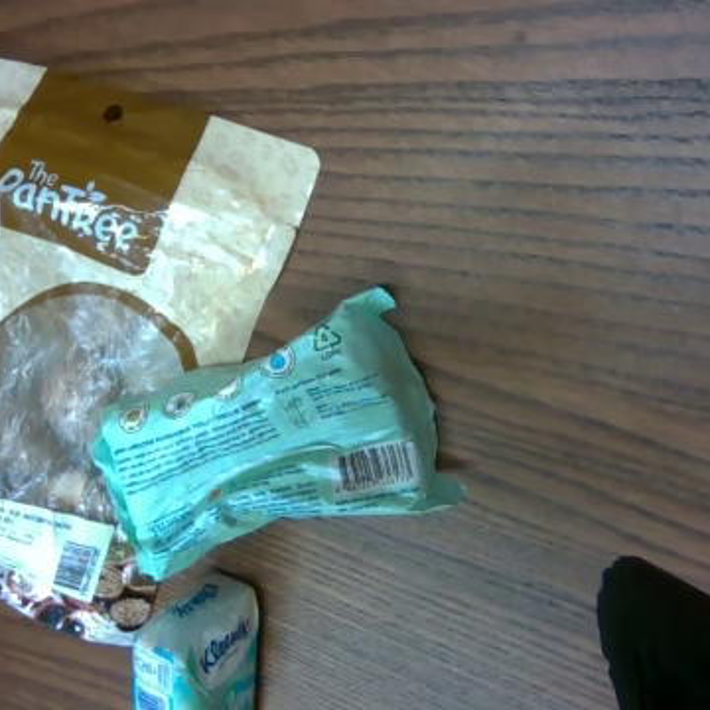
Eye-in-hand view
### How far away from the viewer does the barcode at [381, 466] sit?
0.212 m

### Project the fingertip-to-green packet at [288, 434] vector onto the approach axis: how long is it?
0.115 m

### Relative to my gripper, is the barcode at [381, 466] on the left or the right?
right

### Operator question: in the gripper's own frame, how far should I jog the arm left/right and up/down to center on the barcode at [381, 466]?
0.028 m to the right, 0.052 m down

